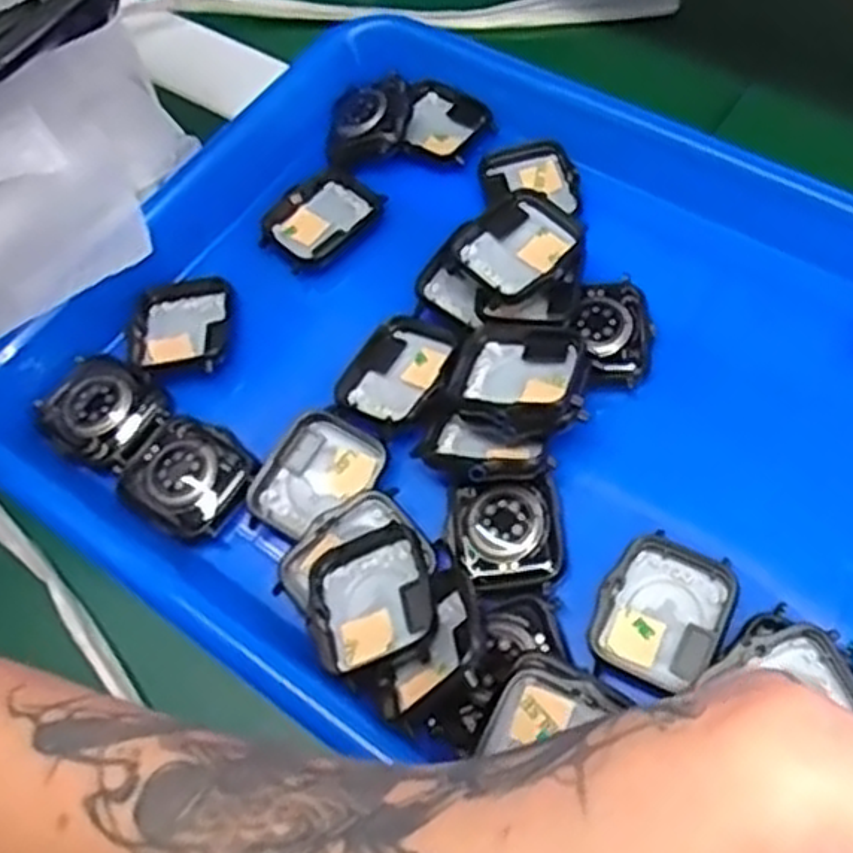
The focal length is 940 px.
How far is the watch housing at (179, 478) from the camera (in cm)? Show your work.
Opposite edges: (227, 430), (152, 522)
Actual span: about 4.2 cm
Span in the image = sqrt((227 - 152)^2 + (522 - 430)^2) = 119 px
Depth = focal length * actual span / span in the image = 940 * 4.2 / 119 = 33.2 cm
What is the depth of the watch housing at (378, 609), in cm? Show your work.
Opposite edges: (375, 529), (375, 665)
Actual span: about 4.3 cm
Span in the image = 665 - 529 = 136 px
Depth = focal length * actual span / span in the image = 940 * 4.3 / 136 = 29.7 cm
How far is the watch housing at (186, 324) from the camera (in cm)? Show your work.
Opposite edges: (128, 325), (230, 325)
Actual span: about 3.9 cm
Span in the image = 230 - 128 = 102 px
Depth = focal length * actual span / span in the image = 940 * 3.9 / 102 = 35.9 cm
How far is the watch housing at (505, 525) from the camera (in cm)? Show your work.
Opposite edges: (444, 532), (563, 532)
Actual span: about 3.9 cm
Span in the image = 563 - 444 = 119 px
Depth = focal length * actual span / span in the image = 940 * 3.9 / 119 = 30.8 cm
